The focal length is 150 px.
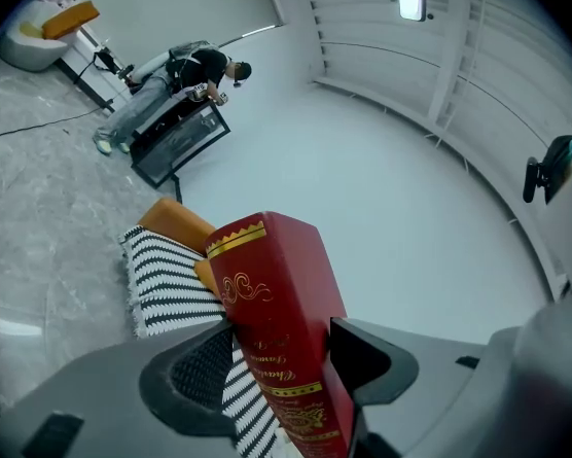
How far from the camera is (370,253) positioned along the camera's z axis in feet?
3.338

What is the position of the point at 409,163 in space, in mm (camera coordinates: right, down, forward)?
(1139, -628, 1182)

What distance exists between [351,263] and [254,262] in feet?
3.533

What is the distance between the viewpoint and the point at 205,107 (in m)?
1.168

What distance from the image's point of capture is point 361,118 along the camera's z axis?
4.902ft

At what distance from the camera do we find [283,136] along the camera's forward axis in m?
1.677

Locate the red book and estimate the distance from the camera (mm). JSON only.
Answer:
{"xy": [273, 287], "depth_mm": 69}

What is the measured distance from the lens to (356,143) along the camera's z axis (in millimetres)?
1402

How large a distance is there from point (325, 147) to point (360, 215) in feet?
2.645

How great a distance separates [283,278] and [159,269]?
2.292 feet

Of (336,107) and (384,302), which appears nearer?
(384,302)

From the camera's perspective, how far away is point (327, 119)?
161.6cm

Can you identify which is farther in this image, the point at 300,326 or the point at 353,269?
the point at 353,269

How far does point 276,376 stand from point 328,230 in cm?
114.5

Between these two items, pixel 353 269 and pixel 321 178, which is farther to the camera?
pixel 321 178

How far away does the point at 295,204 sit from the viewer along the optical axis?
130.8 cm

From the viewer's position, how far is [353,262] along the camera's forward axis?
3.331ft

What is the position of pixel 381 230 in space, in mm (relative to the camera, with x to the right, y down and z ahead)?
(714, -2, 1071)
